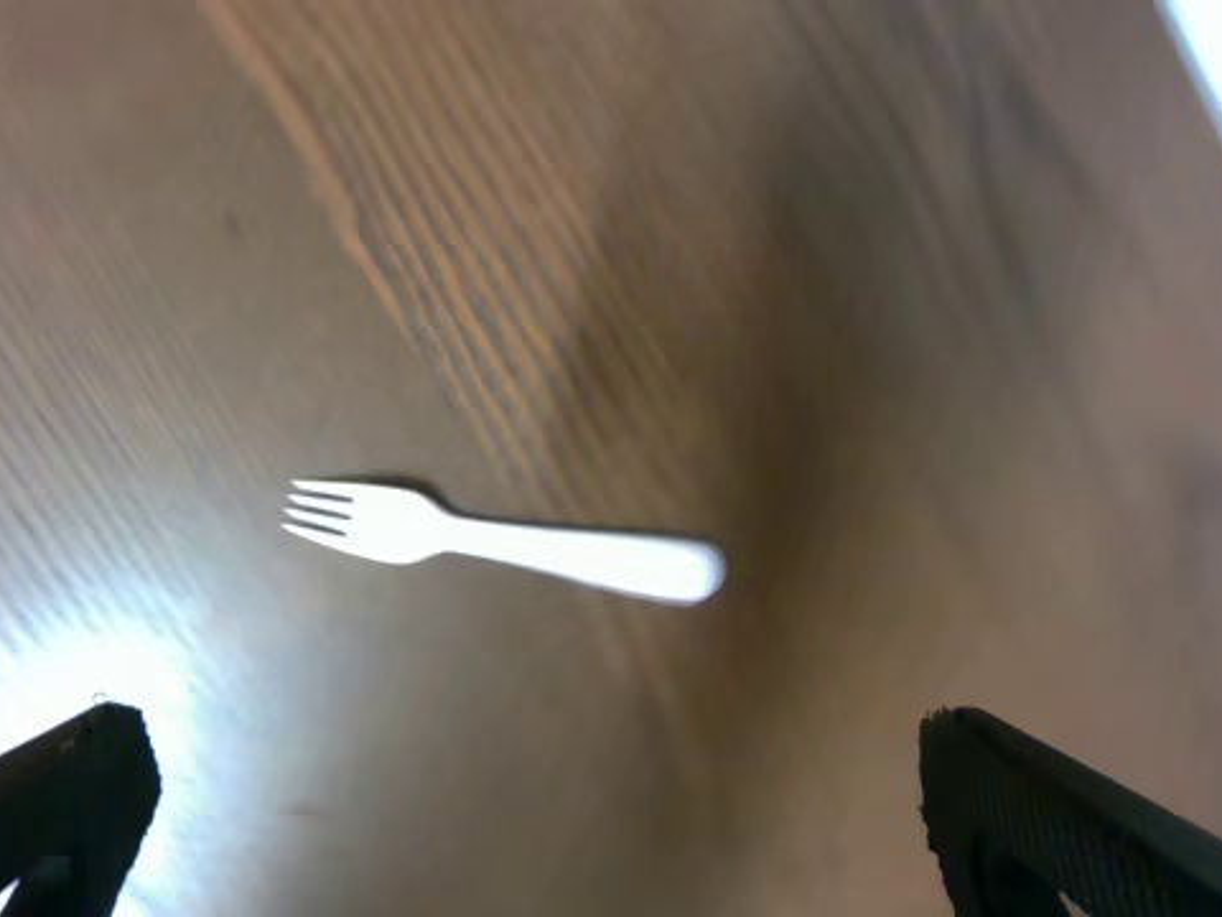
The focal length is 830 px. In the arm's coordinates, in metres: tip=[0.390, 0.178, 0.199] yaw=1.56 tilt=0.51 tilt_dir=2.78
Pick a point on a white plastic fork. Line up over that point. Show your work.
White plastic fork: at (383, 523)
Going straight down, the gripper lands at: (414, 563)
Offset right in the picture: about -0.011 m
Offset up in the picture: about 0.015 m
Picture right, in the arm's axes = (cos(yaw), sin(yaw)) = (cos(1.56), sin(1.56)) = (0.011, 1.000)
Picture up, in the arm's axes = (-sin(yaw), cos(yaw)) = (-1.000, 0.011)
Move = offset right * picture right + offset up * picture up = -0.011 * (0.011, 1.000) + 0.015 * (-1.000, 0.011) = (-0.015, -0.011) m
Target = tip + move = (0.390, 0.178) + (-0.015, -0.011) = (0.375, 0.167) m
Distance to move = sqrt((-0.015)^2 + (-0.011)^2) = 0.019 m
Lined up already (within 0.02 m)? 0.019 < 0.02, so yes
